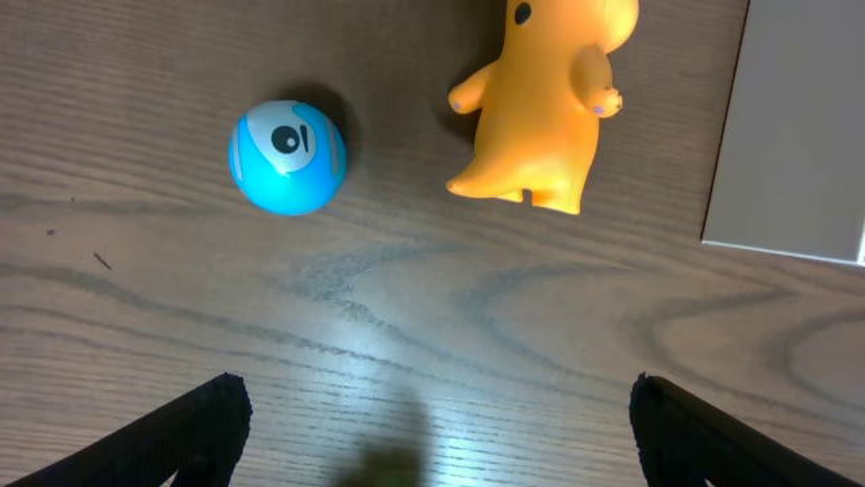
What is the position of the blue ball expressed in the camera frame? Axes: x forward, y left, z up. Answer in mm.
(204, 69, 45)

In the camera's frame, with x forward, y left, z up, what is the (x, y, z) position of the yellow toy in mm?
(205, -51, 70)

